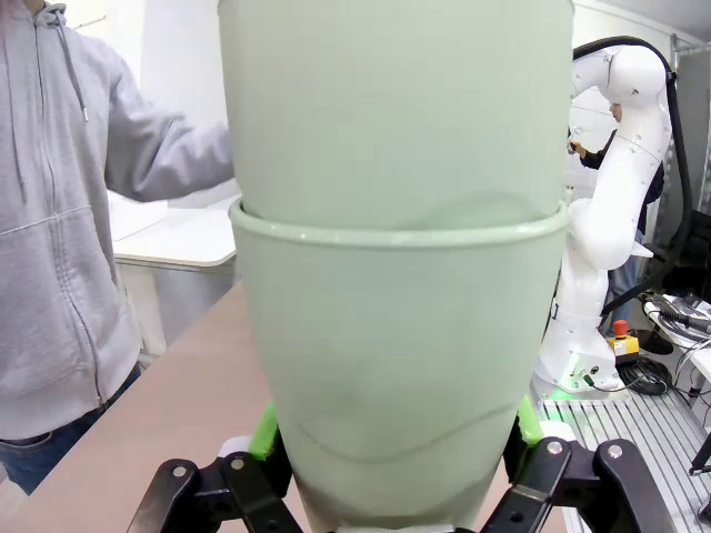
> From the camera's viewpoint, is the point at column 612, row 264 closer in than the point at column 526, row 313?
nope
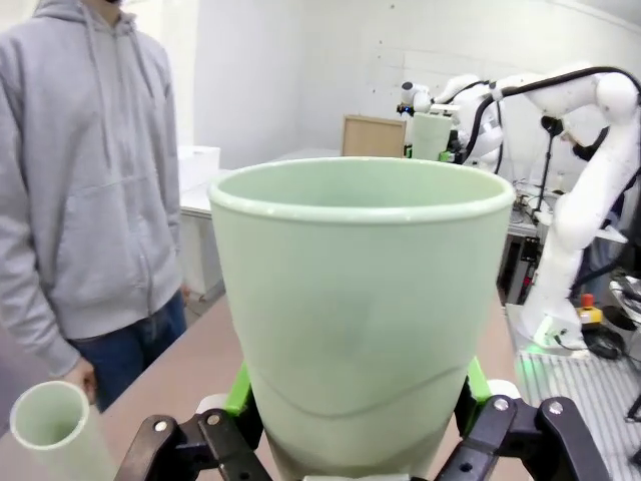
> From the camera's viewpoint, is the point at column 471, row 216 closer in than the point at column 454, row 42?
yep
